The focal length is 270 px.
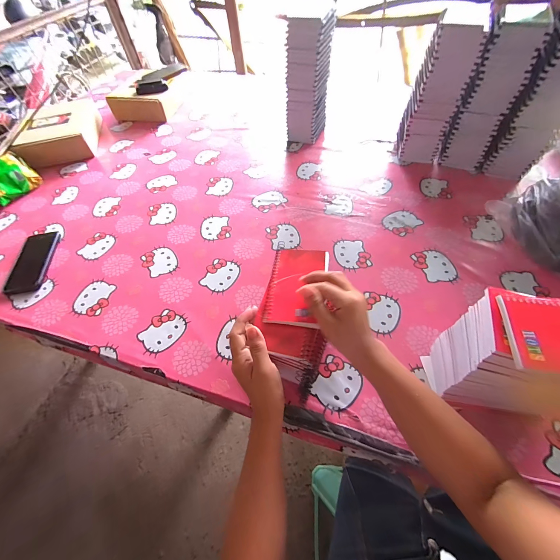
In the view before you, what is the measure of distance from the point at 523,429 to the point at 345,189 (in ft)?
1.879

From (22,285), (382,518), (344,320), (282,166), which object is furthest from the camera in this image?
(282,166)

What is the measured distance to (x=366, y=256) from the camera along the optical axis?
56.7 centimetres

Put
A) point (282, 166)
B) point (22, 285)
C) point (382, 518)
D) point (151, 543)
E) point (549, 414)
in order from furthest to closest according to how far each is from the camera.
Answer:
point (151, 543)
point (282, 166)
point (22, 285)
point (382, 518)
point (549, 414)

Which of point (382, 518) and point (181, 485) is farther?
point (181, 485)

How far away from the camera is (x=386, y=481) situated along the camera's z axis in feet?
1.595

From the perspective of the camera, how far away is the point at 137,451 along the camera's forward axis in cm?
113.3

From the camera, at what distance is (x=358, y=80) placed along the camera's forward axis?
5.137ft

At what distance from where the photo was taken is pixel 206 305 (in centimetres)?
52.0

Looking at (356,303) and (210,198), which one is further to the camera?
(210,198)

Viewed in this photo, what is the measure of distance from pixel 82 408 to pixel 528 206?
5.768 ft

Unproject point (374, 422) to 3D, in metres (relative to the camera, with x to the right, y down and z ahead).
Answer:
(0.137, 0.207, 0.390)

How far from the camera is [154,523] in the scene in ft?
3.384

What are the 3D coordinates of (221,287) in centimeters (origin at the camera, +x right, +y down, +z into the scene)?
(-11.8, 1.6, 54.3)

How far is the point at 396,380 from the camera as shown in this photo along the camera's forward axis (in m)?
0.319

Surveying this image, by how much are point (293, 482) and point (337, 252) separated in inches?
37.33

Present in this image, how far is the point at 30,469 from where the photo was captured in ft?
4.016

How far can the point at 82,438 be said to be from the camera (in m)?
1.164

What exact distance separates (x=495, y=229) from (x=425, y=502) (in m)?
0.553

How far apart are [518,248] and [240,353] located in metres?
0.591

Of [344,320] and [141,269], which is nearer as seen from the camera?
[344,320]

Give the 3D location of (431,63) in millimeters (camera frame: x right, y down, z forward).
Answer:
(325, -466, 580)

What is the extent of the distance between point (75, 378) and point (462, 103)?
183.5 cm
